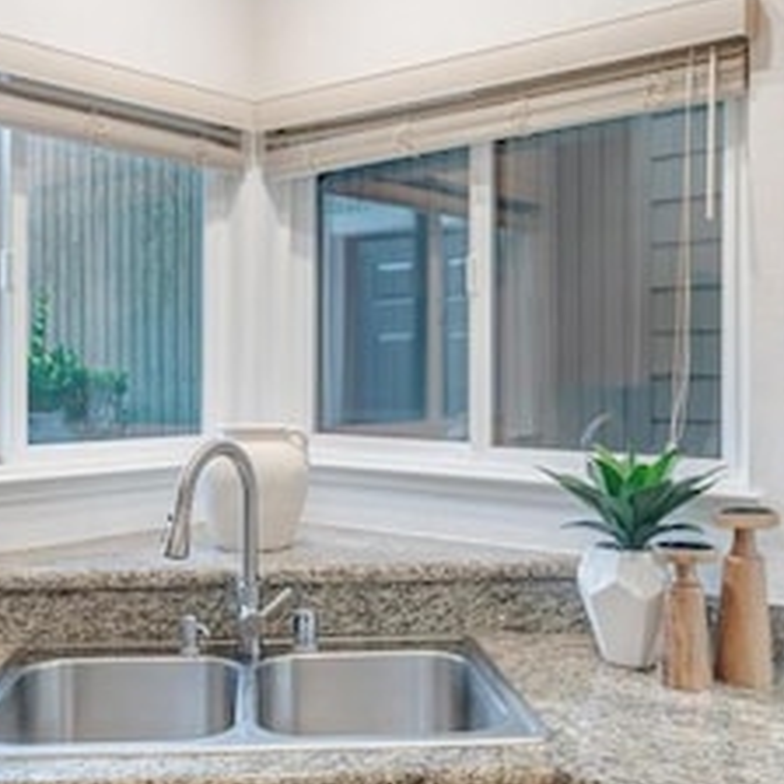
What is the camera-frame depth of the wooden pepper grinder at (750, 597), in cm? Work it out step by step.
Edges: (748, 503), (745, 690)
Physical size across the view ≈ 28.8 cm
Apparent size = √((748 - 745)² + (690 - 503)²) = 187 px
Focal length ≈ 1030 px
Distance = focal length × physical size / apparent size = 1030 × 28.8 / 187 = 158.6 cm
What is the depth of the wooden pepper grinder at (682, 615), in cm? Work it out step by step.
Edges: (686, 539), (685, 692)
Physical size across the view ≈ 23.3 cm
Apparent size = √((686 - 685)² + (692 - 539)²) = 153 px
Distance = focal length × physical size / apparent size = 1030 × 23.3 / 153 = 156.9 cm
